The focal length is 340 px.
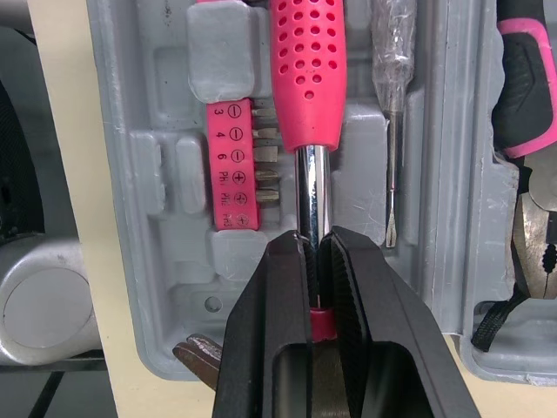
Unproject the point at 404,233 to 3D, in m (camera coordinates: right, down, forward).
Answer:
(0.047, 0.010, 0.130)

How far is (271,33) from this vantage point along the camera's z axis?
0.10 meters

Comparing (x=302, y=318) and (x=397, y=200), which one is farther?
(x=397, y=200)

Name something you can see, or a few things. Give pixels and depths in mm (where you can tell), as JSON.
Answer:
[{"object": "pink bit holder", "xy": [233, 165], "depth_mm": 125}, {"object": "clear screwdriver", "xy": [388, 104]}]

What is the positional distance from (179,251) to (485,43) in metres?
0.13

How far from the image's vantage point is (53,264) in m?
0.23

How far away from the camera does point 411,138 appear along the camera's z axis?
12.3 cm

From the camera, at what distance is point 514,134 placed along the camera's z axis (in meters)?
0.12

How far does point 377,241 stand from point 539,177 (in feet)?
0.20

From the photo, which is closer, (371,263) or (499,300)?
(371,263)

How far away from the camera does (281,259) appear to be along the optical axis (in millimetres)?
76

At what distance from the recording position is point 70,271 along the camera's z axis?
0.773 ft

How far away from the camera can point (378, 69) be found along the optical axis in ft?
0.39

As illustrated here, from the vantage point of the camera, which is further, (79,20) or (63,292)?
(63,292)

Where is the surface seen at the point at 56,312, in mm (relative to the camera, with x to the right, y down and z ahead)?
(-155, 71, 233)

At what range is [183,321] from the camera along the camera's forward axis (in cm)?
14.8

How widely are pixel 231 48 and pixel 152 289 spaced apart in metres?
0.10

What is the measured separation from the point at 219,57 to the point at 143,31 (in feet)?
0.11
